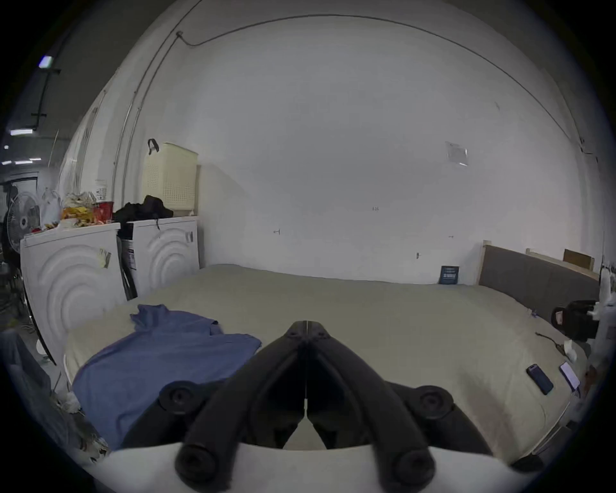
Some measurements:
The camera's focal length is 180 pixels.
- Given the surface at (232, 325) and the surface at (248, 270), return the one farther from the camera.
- Looks like the surface at (248, 270).
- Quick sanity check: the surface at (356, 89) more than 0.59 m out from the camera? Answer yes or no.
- Yes
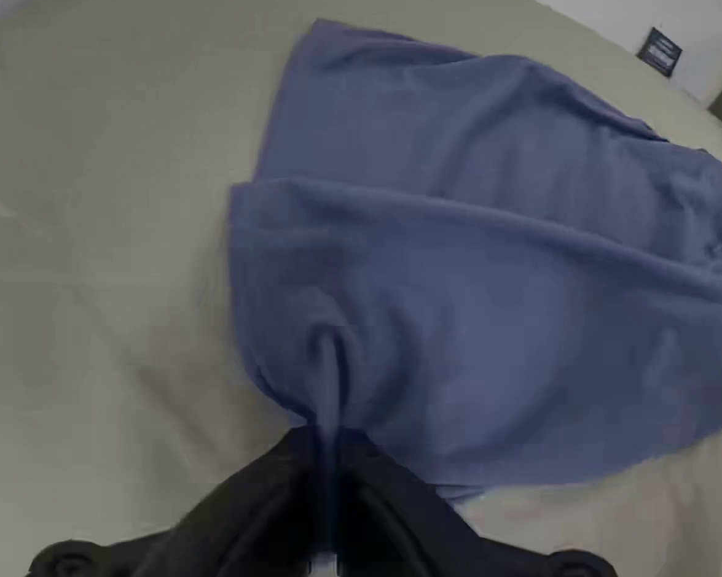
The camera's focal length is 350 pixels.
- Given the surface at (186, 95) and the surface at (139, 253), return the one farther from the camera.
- Looks like the surface at (186, 95).
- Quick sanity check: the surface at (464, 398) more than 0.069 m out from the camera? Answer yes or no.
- Yes
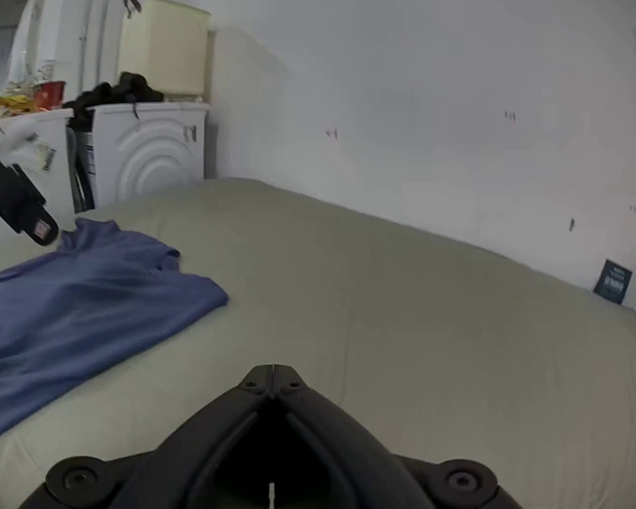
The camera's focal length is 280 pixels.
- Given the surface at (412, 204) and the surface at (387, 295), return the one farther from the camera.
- Looks like the surface at (412, 204).
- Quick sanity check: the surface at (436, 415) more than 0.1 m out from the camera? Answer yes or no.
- Yes
